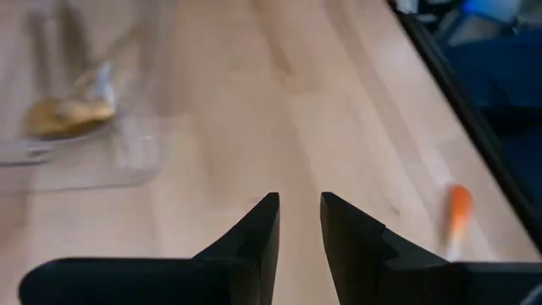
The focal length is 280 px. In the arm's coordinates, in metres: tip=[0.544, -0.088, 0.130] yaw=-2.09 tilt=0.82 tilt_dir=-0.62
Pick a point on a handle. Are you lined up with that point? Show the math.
Handle: pixel (458, 212)
Where the gripper would land if lowered vertically: (268, 249)
Gap right in the picture: about 0.173 m
Gap up in the picture: about 0.033 m
Picture right, in the arm's axes = (cos(yaw), sin(yaw)) = (cos(-2.09), sin(-2.09)) = (-0.496, -0.868)
Picture up, in the arm's axes = (-sin(yaw), cos(yaw)) = (0.868, -0.496)
Move = gap right * picture right + gap up * picture up = 0.173 * (-0.496, -0.868) + 0.033 * (0.868, -0.496) = (-0.057, -0.167) m
Goal = tip + move = (0.544, -0.088) + (-0.057, -0.167) = (0.487, -0.255) m
Length of the move = sqrt((-0.057)^2 + (-0.167)^2) = 0.176 m
Lined up (within 0.02 m)? 0.176 >= 0.02, so no
